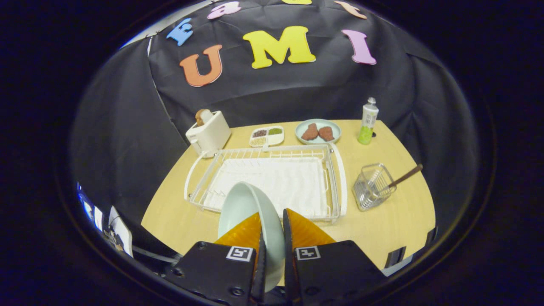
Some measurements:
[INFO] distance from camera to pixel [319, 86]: 0.644 meters.
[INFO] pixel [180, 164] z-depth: 0.618 meters.
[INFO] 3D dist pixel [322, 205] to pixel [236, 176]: 0.307 meters.
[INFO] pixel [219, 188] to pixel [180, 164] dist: 0.381 meters.
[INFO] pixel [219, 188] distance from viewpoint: 0.435 meters.
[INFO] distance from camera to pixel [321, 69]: 0.565 meters.
